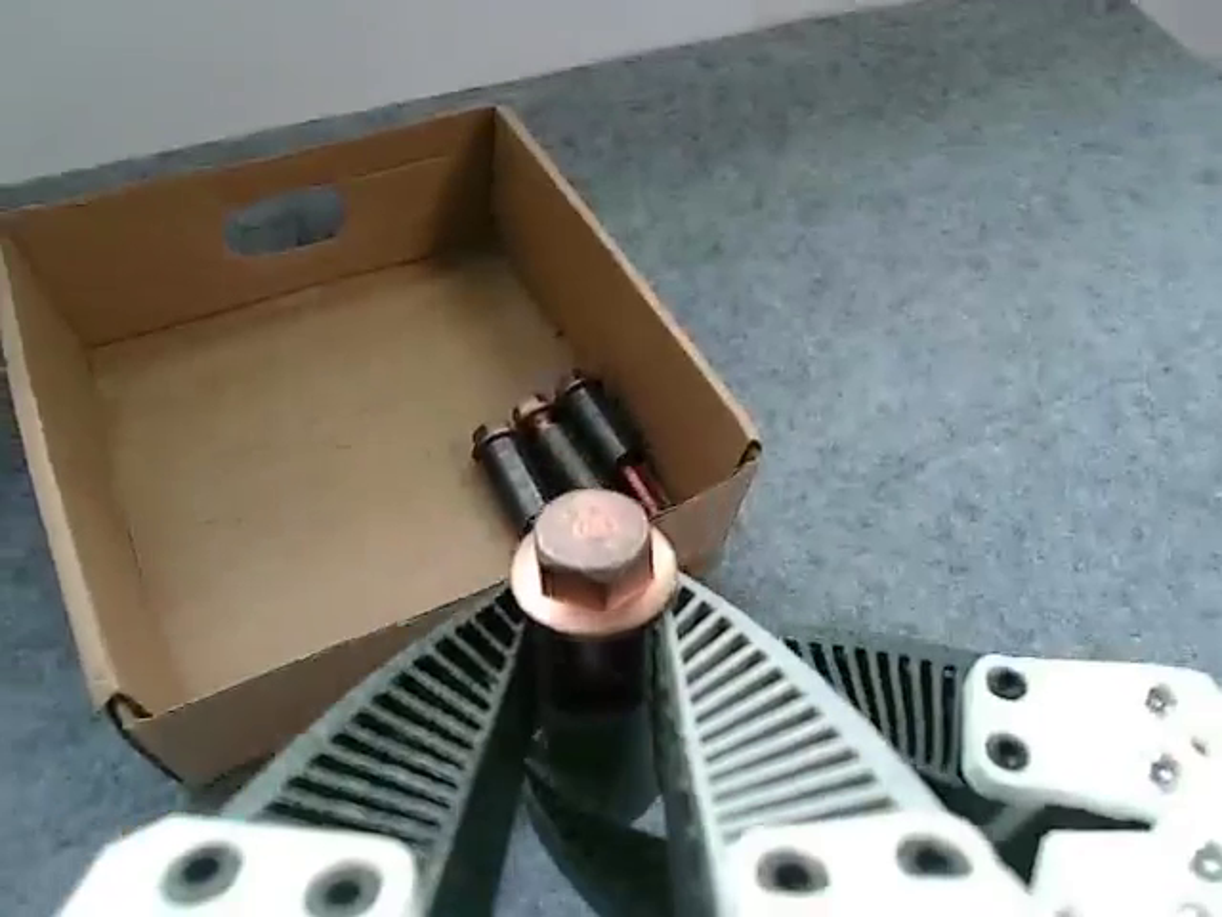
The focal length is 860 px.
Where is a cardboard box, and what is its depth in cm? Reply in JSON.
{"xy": [264, 501], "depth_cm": 30.1}
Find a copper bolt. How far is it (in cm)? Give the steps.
Location: (596, 572)
Edge pixels: (534, 527), (661, 611)
Size in the image = √((661 - 534)² + (611 - 527)²) = 152 px
Actual size ≈ 2.0 cm
Distance = focal length · actual size / size in the image = 860 · 2.0 / 152 = 11.3 cm
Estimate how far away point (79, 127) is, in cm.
38.6
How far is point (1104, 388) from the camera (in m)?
0.361
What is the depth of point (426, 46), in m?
0.434
